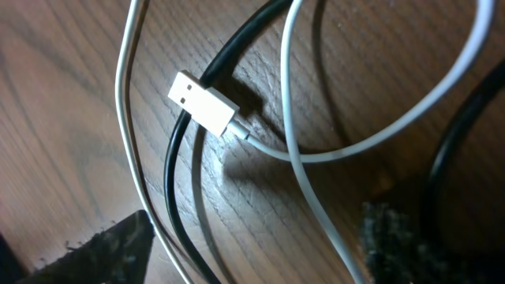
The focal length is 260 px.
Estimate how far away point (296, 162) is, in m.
0.095
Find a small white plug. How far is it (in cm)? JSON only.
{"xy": [211, 107], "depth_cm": 9.3}
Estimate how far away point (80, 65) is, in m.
0.135
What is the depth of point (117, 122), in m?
0.135
